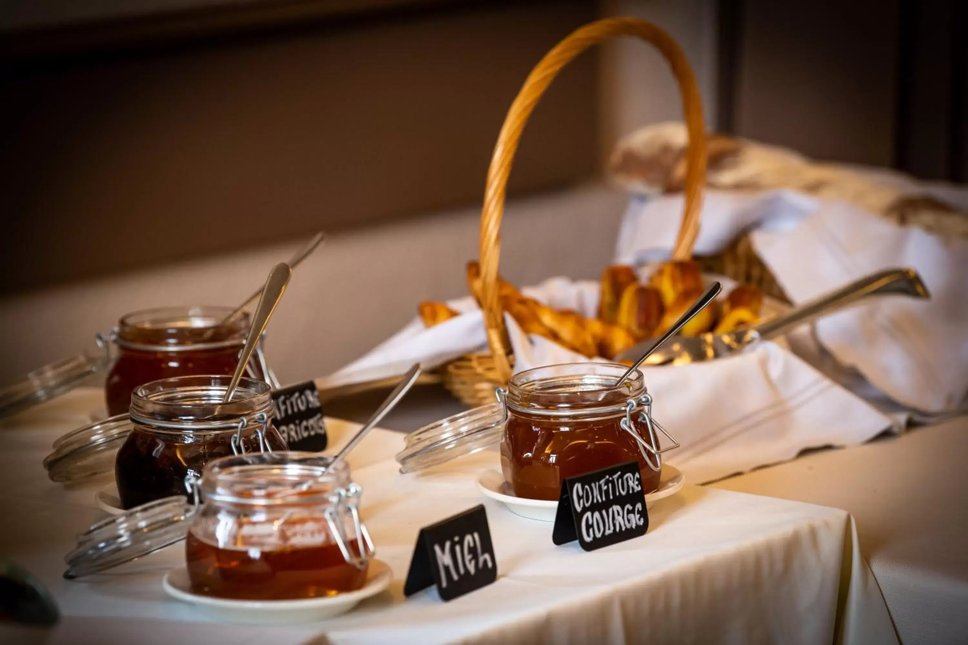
| nearest pick (the small white plate near (278,606), the wicker bread basket near (500,361)) | The small white plate. |
| nearest pick (point (72,342), the white cloth napkin in basket near (685,397)) | The white cloth napkin in basket near (685,397). |
| nearest pick (point (946,398), point (1,407)) | Point (1,407). |
| nearest pick (the silver serving spoon near (787,321), point (307,346)) | The silver serving spoon near (787,321). |
| spatial distance the small white plate near (278,606) to the wicker bread basket near (500,361) | 0.46 m. |
